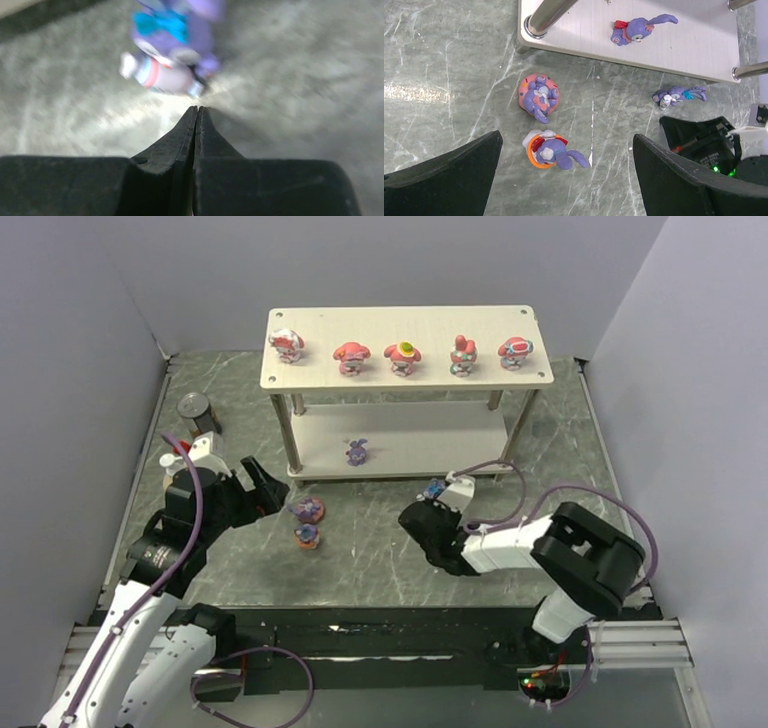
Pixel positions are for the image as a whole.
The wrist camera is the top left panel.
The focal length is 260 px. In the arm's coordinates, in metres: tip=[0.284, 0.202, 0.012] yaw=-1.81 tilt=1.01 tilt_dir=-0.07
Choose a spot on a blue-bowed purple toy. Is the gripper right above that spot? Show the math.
Blue-bowed purple toy: pixel (169, 50)
Where the gripper would land: (200, 114)
Error right in the image ≈ 0.001 m
Error up in the image ≈ 0.027 m
Image right, in the arm's axes = (cos(yaw), sin(yaw)) = (cos(-1.81), sin(-1.81)) = (-0.237, -0.972)
Image up, in the arm's axes = (-sin(yaw), cos(yaw)) = (0.972, -0.237)
Move = error right × image right + error up × image up = 0.001 × (-0.237, -0.972) + 0.027 × (0.972, -0.237) = (0.026, -0.007) m
Goal = tip + move = (0.284, 0.202) + (0.026, -0.007) = (0.310, 0.195) m
Length of the move = √(0.026² + (-0.007)²) = 0.027 m
Lined up (within 0.02 m)? 0.027 ≥ 0.02, so no
